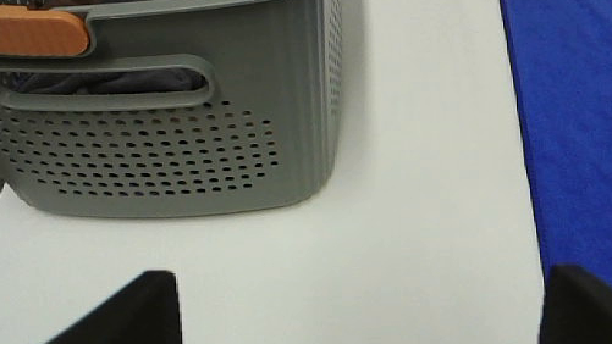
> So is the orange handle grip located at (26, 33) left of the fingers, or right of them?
left
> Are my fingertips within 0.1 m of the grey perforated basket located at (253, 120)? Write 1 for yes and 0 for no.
0
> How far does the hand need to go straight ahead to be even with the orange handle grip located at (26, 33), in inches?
7.3 in
